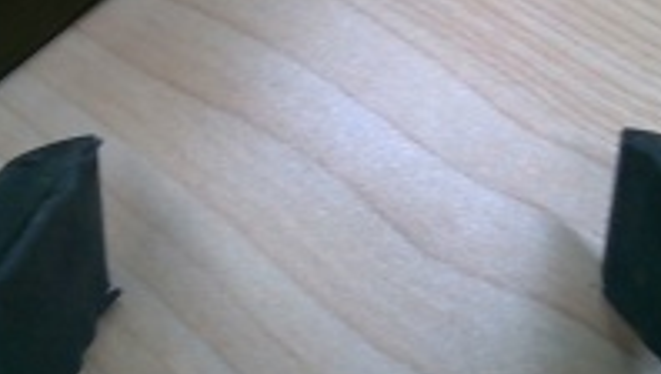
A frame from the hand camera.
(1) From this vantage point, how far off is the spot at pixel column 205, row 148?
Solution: About 0.113 m.
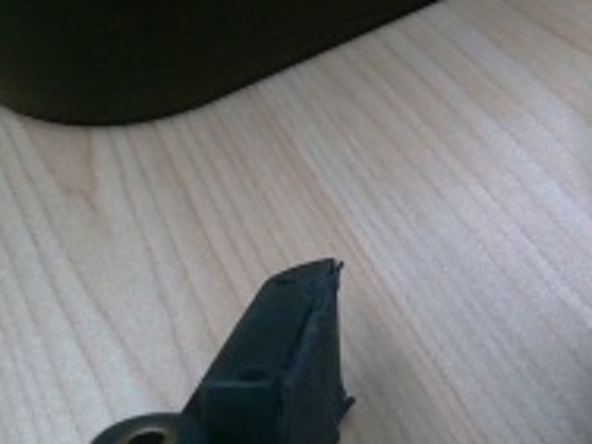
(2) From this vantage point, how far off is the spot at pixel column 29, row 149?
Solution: About 0.150 m.
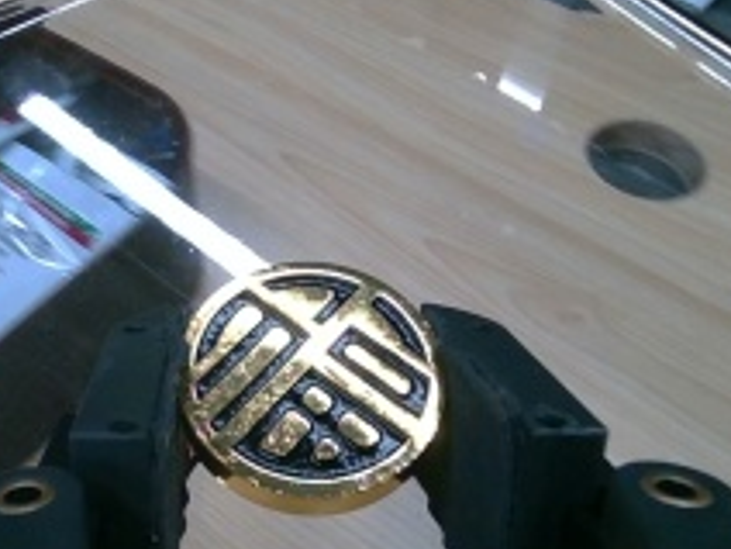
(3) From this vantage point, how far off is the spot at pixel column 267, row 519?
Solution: About 0.233 m.
